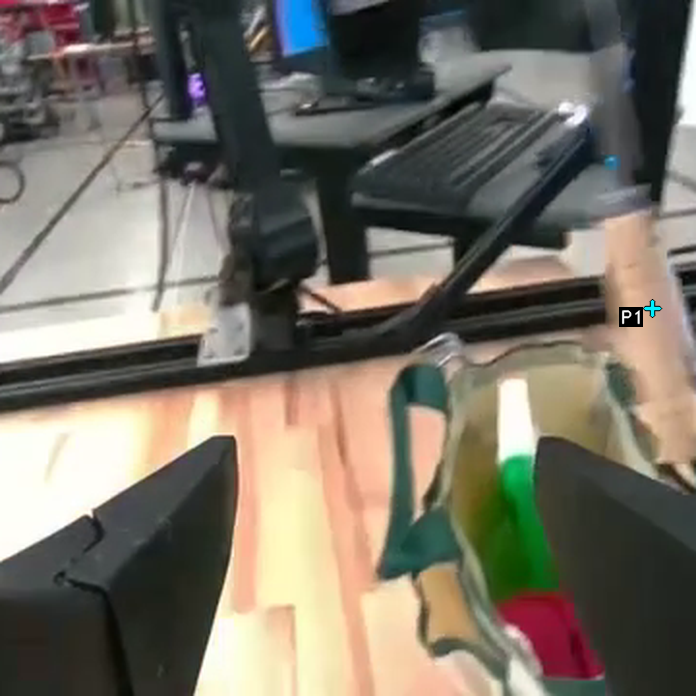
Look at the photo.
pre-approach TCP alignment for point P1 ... Right 0.09m, then up 0.00m
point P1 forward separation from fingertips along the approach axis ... 0.09m
